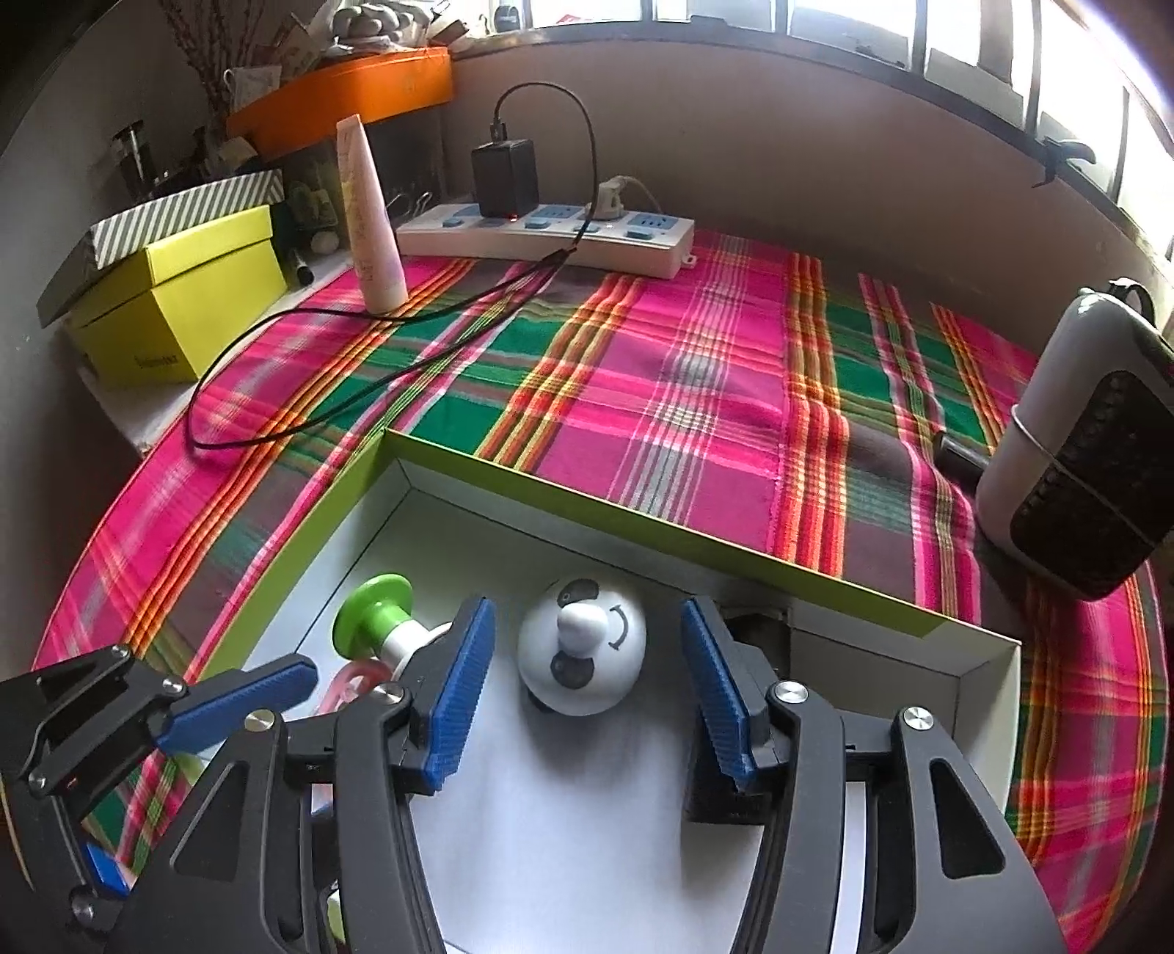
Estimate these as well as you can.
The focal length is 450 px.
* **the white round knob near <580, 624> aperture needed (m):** 0.014
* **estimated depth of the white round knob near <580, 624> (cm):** 11.7
